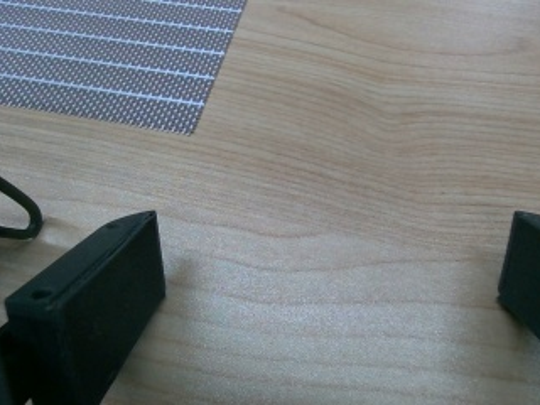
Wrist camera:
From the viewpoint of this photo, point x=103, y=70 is 5.5 inches away.
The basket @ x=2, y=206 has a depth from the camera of 4.6 inches.
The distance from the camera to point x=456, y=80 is 5.0 inches.
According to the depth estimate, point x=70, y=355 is 2.3 inches from the camera.
